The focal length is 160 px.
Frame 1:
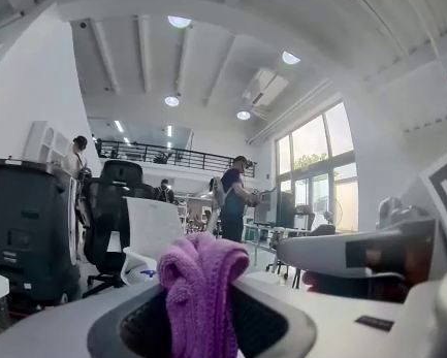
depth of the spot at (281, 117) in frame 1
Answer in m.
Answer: 5.63 m
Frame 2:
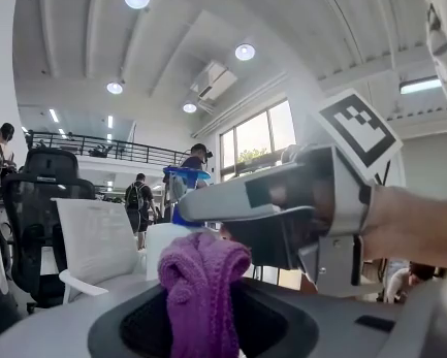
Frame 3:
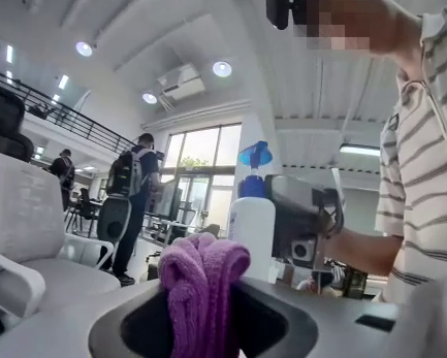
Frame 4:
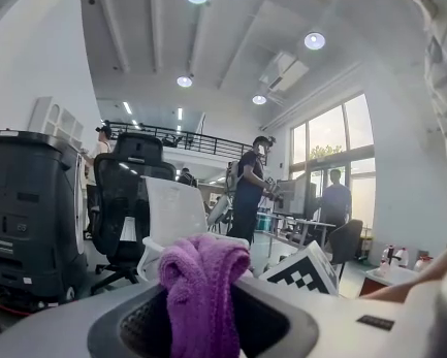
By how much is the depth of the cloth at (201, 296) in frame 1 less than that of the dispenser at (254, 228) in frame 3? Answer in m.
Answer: 0.06 m
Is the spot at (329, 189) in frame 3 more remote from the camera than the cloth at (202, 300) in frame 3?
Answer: yes
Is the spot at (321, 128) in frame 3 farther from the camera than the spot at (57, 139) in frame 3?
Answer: no
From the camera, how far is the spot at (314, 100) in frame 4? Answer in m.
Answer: 4.97 m
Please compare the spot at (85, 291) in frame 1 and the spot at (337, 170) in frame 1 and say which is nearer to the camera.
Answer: the spot at (85, 291) in frame 1
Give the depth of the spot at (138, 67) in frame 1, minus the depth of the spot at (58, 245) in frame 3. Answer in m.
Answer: 4.20 m
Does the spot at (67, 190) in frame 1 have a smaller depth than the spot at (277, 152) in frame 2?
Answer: yes
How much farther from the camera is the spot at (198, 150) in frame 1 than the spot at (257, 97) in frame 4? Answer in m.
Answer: 1.05 m
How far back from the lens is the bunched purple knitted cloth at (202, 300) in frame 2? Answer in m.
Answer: 0.07 m
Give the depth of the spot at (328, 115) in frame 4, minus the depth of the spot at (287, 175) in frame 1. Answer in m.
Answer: -1.13 m
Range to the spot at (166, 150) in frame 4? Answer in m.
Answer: 5.58 m
